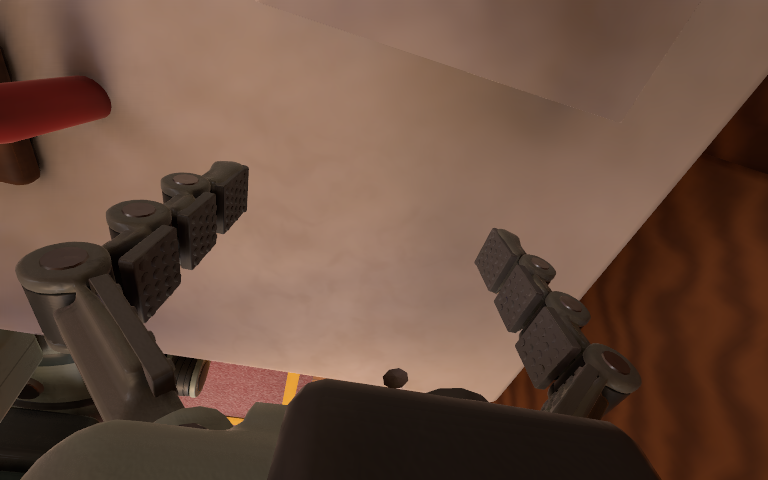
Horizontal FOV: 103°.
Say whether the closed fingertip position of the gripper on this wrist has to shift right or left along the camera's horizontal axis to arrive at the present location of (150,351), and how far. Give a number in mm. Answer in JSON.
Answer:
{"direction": "left", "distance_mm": 38}

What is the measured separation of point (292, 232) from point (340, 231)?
0.131ft

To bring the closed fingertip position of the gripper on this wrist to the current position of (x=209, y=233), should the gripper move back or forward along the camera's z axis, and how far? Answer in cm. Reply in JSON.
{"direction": "back", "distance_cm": 3.8}

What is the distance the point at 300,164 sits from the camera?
22.6 centimetres

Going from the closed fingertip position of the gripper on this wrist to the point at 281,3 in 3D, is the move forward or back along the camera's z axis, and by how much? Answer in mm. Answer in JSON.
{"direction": "back", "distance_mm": 21}

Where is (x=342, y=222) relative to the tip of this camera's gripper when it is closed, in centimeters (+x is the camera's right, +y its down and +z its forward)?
(-2.8, -0.4, 10.3)

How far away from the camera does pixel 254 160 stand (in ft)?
0.735

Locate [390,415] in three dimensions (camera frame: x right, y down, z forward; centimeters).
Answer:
(0.0, 1.3, 2.3)

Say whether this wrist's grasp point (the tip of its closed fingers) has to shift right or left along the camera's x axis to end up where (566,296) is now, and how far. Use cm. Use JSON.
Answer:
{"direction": "right", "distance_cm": 7.2}

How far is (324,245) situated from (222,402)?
191.7 centimetres

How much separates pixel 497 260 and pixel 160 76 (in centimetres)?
23.0

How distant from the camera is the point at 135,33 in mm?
182

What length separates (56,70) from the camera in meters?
0.192

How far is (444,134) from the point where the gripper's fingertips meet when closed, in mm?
104

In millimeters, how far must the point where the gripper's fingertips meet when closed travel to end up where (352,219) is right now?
104

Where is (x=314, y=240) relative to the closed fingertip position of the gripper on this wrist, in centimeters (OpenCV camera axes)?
(-5.3, 1.1, 11.2)

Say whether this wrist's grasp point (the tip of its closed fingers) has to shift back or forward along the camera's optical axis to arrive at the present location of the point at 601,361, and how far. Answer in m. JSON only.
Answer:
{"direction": "back", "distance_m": 0.060}

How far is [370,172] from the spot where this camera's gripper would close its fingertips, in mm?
90

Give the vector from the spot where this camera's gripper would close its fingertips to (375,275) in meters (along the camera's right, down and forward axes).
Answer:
(-0.002, 0.043, 0.134)

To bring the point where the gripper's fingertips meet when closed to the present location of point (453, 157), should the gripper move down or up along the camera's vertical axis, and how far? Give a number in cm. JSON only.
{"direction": "up", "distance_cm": 5.0}
